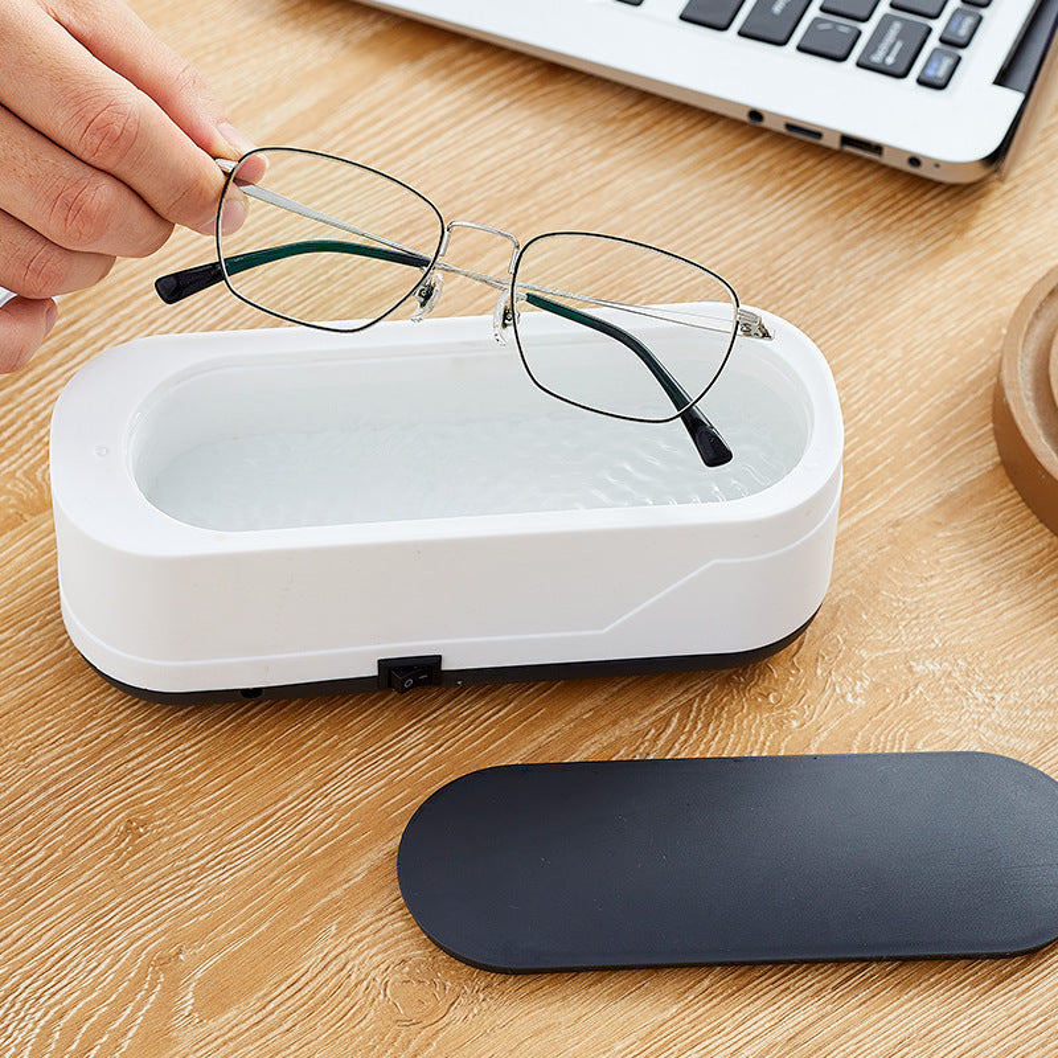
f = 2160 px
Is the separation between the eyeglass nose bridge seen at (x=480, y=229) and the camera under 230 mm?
no
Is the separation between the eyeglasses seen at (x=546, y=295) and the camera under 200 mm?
no
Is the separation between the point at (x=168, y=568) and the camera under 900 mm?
yes
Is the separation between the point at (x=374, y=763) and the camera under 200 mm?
no
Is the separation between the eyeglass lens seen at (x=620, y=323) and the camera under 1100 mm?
yes
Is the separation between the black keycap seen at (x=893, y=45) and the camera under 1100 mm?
yes
